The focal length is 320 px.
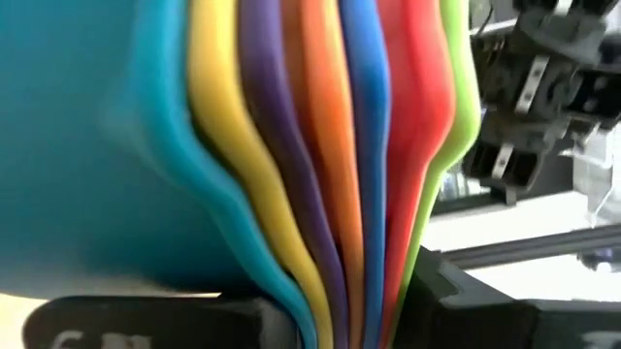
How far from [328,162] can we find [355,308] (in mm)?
34

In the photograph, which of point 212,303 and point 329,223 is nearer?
point 212,303

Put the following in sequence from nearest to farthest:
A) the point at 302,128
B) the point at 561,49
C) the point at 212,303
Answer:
1. the point at 212,303
2. the point at 302,128
3. the point at 561,49

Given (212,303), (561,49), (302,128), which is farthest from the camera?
(561,49)

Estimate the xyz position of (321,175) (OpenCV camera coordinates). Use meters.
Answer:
(0.002, 0.000, 0.061)

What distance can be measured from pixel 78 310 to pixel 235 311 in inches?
0.75

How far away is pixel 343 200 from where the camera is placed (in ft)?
0.204

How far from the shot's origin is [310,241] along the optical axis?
65 mm

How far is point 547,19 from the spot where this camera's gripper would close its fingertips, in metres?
0.258

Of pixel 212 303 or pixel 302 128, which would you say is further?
pixel 302 128

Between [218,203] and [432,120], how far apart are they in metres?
0.043

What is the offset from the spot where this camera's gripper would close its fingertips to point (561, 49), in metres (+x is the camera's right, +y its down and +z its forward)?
(0.184, -0.119, 0.134)

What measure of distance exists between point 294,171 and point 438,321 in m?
0.038

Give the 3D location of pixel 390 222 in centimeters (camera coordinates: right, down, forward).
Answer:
(1.6, 0.9, 6.6)

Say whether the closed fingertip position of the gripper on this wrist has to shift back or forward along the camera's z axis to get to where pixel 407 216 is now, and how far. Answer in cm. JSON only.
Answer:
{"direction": "back", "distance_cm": 4.4}

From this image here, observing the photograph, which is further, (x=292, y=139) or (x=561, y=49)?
(x=561, y=49)

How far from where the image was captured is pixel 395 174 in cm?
6.4

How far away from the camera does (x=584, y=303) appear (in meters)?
0.035

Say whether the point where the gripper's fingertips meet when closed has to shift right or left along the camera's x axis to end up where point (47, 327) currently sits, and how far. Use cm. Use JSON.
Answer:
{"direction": "left", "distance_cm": 4.2}

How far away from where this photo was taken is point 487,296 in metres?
0.058

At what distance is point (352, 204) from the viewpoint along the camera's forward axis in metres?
0.062

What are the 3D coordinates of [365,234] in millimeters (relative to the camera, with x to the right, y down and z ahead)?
(11, 12, 65)

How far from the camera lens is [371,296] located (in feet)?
0.226

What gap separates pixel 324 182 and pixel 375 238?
0.63 inches

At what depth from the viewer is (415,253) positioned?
2.73 inches

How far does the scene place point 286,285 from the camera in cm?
6.3
